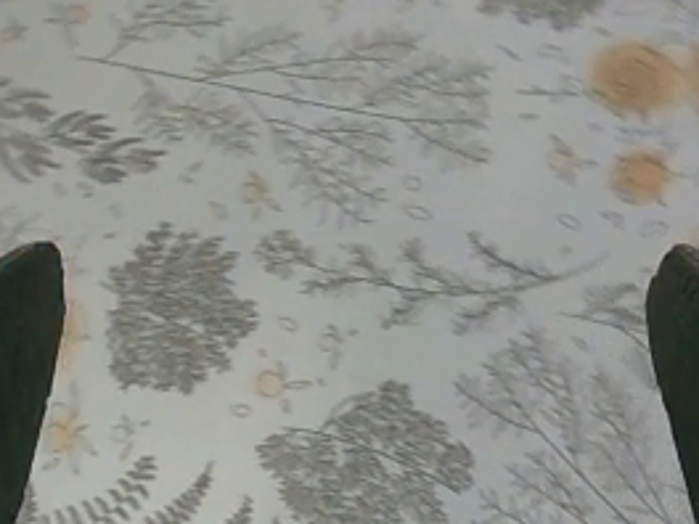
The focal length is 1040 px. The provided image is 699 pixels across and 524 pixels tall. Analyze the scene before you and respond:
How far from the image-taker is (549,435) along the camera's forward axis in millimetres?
373

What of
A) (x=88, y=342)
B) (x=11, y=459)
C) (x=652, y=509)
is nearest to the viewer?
(x=11, y=459)

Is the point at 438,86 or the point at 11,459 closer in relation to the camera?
the point at 11,459

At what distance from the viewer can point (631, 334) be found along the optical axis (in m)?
0.375

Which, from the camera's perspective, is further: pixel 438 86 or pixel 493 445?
pixel 438 86

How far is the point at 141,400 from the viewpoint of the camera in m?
0.389

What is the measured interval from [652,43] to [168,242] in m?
0.201

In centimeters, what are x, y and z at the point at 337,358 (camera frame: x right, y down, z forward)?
(-0.4, 3.4, 38.4)

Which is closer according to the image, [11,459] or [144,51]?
[11,459]

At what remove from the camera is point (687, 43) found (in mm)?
391

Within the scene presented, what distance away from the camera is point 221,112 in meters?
0.405

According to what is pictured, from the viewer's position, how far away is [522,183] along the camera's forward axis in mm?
388

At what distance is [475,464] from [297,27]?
18.0 centimetres

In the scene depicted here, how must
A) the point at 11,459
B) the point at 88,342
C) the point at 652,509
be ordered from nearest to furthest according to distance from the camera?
the point at 11,459
the point at 652,509
the point at 88,342

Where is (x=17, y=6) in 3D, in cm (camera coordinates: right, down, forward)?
(-13.7, -10.6, 42.2)

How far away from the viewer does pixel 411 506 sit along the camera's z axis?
1.225 ft

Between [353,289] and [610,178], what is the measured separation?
4.11 inches

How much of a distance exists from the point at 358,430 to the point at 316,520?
0.112 feet

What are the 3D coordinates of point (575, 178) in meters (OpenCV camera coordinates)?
(0.085, -0.032, 0.387)

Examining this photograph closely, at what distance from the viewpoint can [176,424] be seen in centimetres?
38.6

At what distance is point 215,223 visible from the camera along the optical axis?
0.397 m

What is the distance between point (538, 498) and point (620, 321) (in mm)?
69

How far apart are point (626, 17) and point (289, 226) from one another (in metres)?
0.154
